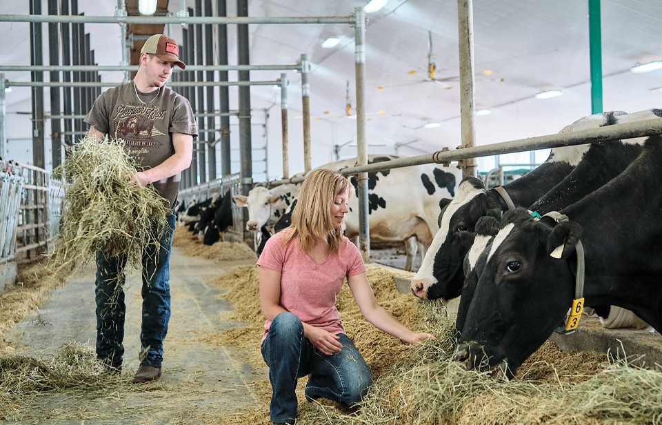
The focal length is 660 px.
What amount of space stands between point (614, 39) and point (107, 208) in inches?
536

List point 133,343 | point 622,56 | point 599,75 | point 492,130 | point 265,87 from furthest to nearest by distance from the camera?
point 265,87 → point 492,130 → point 622,56 → point 599,75 → point 133,343

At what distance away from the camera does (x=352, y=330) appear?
147 inches

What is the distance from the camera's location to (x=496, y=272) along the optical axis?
2.20 metres

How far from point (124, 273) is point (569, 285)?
2.21m

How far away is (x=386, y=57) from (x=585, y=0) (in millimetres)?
7949

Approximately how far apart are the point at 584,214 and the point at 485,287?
45 centimetres

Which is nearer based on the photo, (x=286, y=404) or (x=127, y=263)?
(x=286, y=404)

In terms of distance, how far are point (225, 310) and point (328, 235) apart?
3.18m

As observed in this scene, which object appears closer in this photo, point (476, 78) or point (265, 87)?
point (476, 78)

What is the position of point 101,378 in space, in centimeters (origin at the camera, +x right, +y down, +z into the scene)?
(-115, 83, 330)

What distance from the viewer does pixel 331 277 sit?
2.76 meters

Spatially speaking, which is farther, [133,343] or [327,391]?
[133,343]

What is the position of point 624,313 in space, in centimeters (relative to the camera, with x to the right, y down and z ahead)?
(123, 42, 275)

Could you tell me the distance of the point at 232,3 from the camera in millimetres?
22078

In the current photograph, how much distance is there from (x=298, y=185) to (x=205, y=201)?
853 cm

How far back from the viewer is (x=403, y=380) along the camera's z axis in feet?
7.96

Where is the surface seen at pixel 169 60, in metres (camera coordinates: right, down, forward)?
(-0.82, -0.77, 3.35)

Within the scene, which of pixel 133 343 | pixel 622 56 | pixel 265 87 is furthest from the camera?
pixel 265 87

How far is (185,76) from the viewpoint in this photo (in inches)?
902

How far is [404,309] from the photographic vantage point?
3.88 m

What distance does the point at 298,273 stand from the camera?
2711 millimetres

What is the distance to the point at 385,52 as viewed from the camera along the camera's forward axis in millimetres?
19375
